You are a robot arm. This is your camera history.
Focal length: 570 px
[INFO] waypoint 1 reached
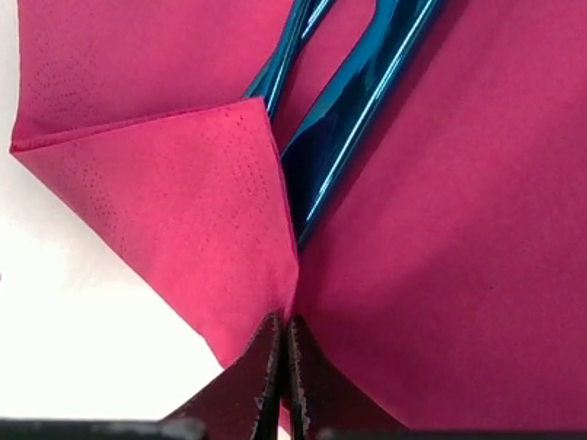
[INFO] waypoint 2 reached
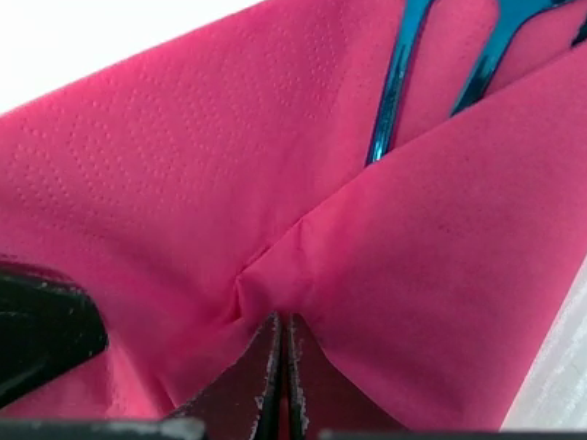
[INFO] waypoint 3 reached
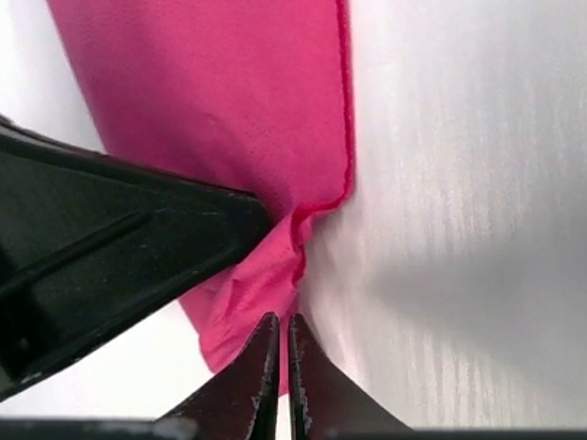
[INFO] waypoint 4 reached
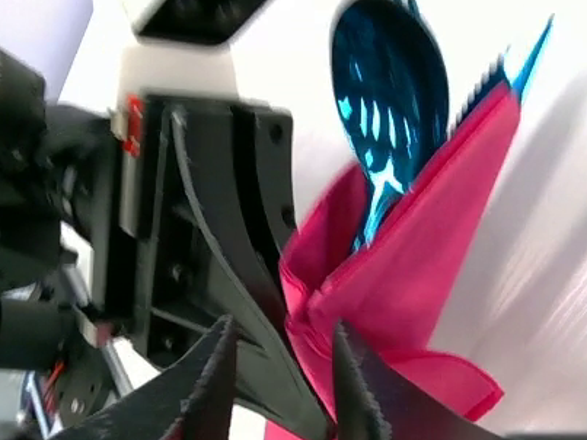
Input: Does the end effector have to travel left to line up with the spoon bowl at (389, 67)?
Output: No.
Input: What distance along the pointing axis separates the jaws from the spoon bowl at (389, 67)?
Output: Around 45 millimetres.
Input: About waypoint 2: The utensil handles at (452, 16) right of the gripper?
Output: Yes.
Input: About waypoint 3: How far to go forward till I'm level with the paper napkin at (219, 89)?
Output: Around 69 millimetres.
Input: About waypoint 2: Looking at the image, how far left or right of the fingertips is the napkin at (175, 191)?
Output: 26 millimetres left.
